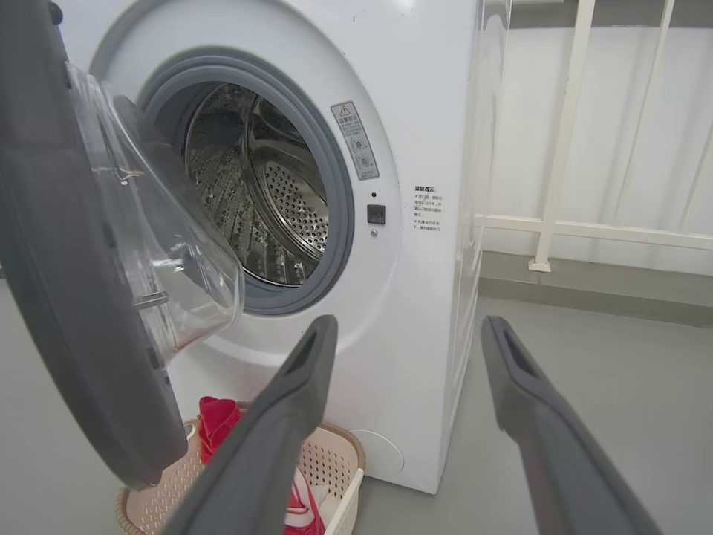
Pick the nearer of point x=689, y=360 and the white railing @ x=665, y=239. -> point x=689, y=360
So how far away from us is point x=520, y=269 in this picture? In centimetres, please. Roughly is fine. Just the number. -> 120
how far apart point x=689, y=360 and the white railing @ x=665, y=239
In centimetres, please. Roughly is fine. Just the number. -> 40
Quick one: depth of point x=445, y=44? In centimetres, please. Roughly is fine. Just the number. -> 32
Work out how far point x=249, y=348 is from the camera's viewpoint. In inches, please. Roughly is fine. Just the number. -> 23
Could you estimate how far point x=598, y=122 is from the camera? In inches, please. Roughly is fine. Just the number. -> 42
